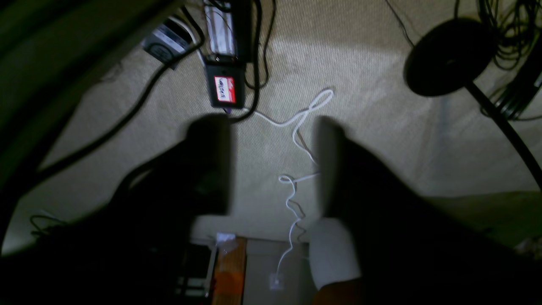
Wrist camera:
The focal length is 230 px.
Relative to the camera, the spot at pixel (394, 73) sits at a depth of 465 mm.
